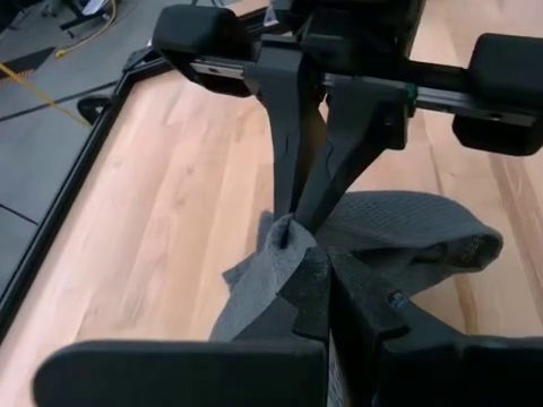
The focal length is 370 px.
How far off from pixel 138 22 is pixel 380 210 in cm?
435.4

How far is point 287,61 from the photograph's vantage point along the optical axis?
16.5cm

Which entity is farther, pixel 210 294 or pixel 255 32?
pixel 255 32

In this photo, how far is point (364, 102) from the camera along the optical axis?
15.6 cm

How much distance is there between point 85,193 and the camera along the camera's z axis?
57.3cm

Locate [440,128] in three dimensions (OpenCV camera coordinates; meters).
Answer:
(0.176, -0.078, 0.370)

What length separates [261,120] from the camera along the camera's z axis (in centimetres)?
50.3

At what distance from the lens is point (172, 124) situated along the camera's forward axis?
58.9 cm

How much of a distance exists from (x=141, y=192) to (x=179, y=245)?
5.14 inches

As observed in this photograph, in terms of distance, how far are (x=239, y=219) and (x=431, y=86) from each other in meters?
0.290

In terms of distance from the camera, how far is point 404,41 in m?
0.162

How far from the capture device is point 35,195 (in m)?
2.531

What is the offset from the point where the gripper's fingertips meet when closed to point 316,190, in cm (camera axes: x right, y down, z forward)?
(0.4, -2.6, 6.0)

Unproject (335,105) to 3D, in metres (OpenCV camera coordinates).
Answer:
(0.029, -0.044, 0.163)

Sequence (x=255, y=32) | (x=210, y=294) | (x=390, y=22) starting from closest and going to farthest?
(x=390, y=22) → (x=210, y=294) → (x=255, y=32)

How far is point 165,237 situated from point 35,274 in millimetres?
203

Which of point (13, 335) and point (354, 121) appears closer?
point (354, 121)

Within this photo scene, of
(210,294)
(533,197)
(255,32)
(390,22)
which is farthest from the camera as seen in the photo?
(255,32)

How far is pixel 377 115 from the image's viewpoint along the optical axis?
156 mm

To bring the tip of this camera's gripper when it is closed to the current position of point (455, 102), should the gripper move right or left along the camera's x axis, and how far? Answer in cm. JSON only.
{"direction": "right", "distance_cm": 5.9}

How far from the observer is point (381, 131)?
0.533 ft

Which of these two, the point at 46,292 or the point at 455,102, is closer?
the point at 455,102

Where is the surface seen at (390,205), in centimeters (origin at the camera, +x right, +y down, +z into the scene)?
(6.3, 0.1, 18.8)

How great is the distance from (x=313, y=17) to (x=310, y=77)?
0.026m

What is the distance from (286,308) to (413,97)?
0.398 feet

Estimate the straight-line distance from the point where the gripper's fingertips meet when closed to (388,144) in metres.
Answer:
0.087

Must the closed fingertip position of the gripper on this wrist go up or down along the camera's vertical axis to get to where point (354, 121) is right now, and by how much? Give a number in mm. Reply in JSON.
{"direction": "up", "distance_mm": 56}
